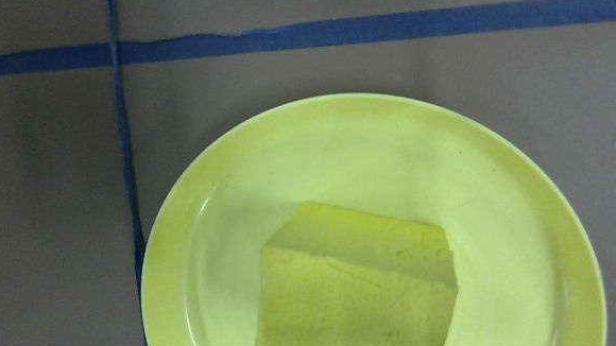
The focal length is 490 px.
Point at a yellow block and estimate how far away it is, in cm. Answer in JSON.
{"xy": [353, 328], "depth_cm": 18.2}
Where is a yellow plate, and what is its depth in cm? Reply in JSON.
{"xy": [396, 136], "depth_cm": 19.7}
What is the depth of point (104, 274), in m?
0.247
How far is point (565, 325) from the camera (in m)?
0.199
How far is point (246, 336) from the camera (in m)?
0.228
